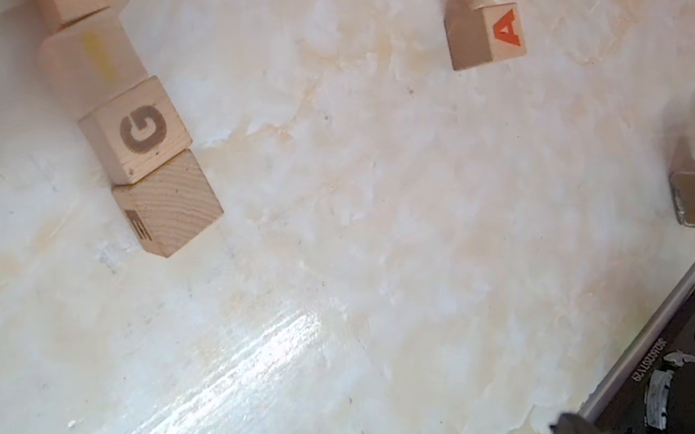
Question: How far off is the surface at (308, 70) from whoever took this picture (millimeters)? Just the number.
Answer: 276

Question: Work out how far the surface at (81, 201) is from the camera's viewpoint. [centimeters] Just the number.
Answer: 21.4

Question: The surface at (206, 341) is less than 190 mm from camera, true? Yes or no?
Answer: no

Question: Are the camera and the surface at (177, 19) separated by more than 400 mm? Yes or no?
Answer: no

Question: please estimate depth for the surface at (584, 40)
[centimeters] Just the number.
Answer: 41.1

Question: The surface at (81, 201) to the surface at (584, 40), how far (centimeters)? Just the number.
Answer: 35.7

